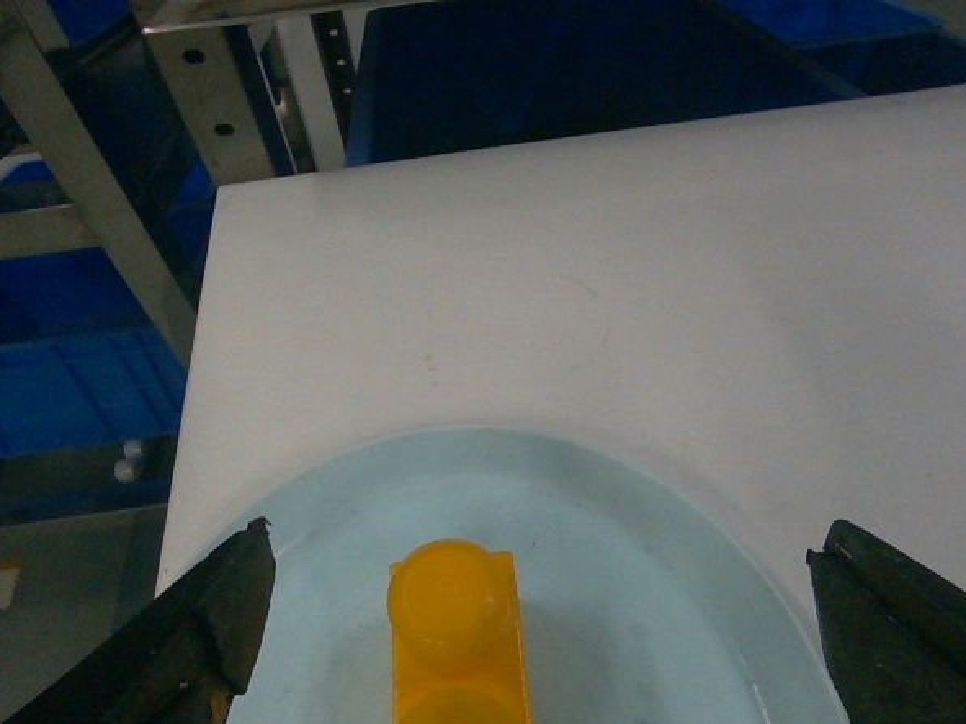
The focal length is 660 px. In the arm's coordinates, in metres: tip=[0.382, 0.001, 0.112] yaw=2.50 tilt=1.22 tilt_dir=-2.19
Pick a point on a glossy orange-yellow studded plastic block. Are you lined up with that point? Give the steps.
Glossy orange-yellow studded plastic block: at (458, 657)
Where the gripper would land if lowered vertically: (547, 720)
Offset right in the image ≈ -0.017 m
Offset up in the image ≈ 0.000 m
Image right, in the arm's axes = (cos(yaw), sin(yaw)) = (cos(2.50), sin(2.50)) = (-0.801, 0.598)
Image up, in the arm's axes = (-sin(yaw), cos(yaw)) = (-0.598, -0.801)
Move = offset right * image right + offset up * image up = -0.017 * (-0.801, 0.598) + 0.000 * (-0.598, -0.801) = (0.014, -0.010) m
New position = tip + move = (0.382, 0.001) + (0.014, -0.010) = (0.396, -0.009) m
Distance to move = sqrt(0.014^2 + (-0.010)^2) = 0.017 m
Lined up (within 0.02 m)? 0.017 < 0.02, so yes
